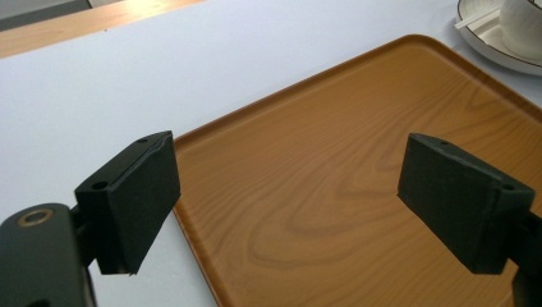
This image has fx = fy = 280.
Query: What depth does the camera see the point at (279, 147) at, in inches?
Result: 10.7 in.
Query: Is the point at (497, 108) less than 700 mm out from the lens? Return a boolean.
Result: True
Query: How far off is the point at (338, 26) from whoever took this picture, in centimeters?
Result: 38.7 cm.
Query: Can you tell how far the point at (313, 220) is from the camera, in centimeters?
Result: 23.3 cm.
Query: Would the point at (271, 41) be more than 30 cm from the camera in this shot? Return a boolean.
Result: True
